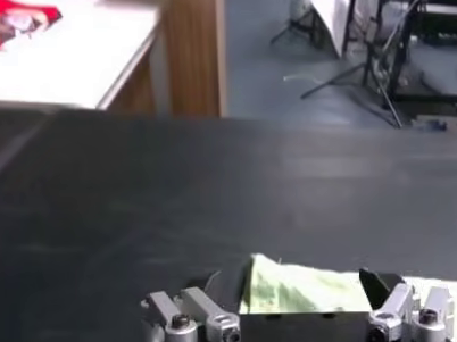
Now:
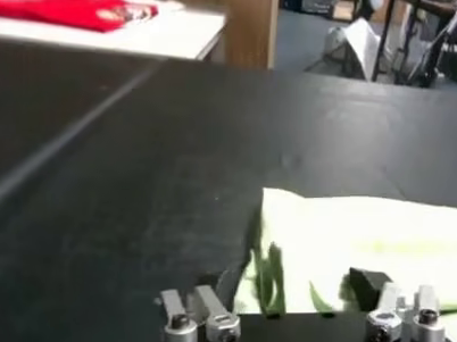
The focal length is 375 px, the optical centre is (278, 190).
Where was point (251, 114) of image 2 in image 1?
[171, 238]
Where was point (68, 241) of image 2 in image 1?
out of view
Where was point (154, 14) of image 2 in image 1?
[52, 20]
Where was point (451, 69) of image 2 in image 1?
[424, 31]
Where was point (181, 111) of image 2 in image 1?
[48, 252]
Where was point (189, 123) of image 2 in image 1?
[56, 287]
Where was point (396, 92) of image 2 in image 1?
[391, 144]
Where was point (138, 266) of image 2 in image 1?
out of view
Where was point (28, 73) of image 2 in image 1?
out of view
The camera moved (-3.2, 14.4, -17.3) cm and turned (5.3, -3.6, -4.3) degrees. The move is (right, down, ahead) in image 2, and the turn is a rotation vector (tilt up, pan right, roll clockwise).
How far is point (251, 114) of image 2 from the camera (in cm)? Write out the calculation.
In image 1: (171, 238)
Lens distortion: small
With the camera's turn undone = (171, 238) rotated by (-5.3, 3.6, 4.3) degrees = (190, 265)
Parallax in y = 265 − 114 = 151 px
Pixels from centre = 265 − 190 = 75 px
Depth = (focal length × move down − pixels from centre × move ahead) ÷ parallax = (375 × 14.4 − 75 × (-17.3)) ÷ 151 = (5400 − (-1297.5)) ÷ 151 = 6697.5 ÷ 151 = 44.4 cm
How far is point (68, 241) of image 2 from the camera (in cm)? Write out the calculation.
In image 1: out of view, so can't triangulate
Estimated depth ≈ 24.4 cm
